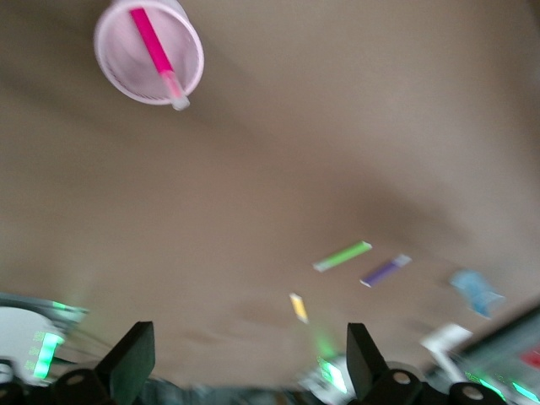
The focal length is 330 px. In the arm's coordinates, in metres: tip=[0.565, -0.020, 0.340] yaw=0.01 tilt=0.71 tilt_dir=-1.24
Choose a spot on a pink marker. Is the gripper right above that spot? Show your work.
Pink marker: at (179, 99)
Where the gripper would land: (189, 77)
Error right in the picture: about -0.016 m
Error up in the picture: about 0.018 m, after correcting for the viewing angle (in raw pixels, the point is below the landing spot)
Picture right, in the arm's axes = (cos(yaw), sin(yaw)) = (cos(0.01), sin(0.01)) = (1.000, 0.010)
Picture up, in the arm's axes = (-sin(yaw), cos(yaw)) = (-0.010, 1.000)
Move = error right * picture right + error up * picture up = -0.016 * (1.000, 0.010) + 0.018 * (-0.010, 1.000) = (-0.016, 0.018) m
New position = tip + move = (0.565, -0.020) + (-0.016, 0.018) = (0.549, -0.002) m
Length of the move = sqrt((-0.016)^2 + 0.018^2) = 0.024 m
Lined up (within 0.02 m)? 0.024 >= 0.02, so no
